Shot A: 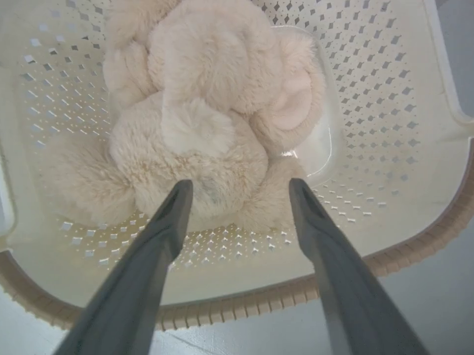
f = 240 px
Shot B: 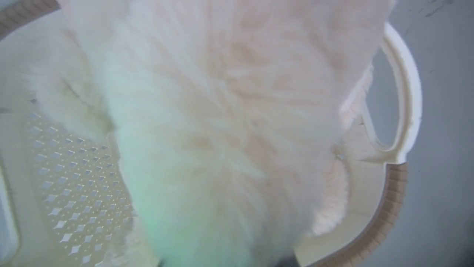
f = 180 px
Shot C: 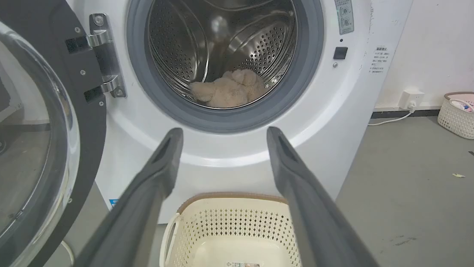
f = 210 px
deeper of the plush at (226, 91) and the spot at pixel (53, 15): The plush at (226, 91)
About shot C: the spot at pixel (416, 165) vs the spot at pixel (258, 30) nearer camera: The spot at pixel (258, 30)
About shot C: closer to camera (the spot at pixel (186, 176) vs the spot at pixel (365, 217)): The spot at pixel (186, 176)
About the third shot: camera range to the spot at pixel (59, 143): 24.2 centimeters
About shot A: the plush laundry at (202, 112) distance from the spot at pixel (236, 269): 10.0 centimeters
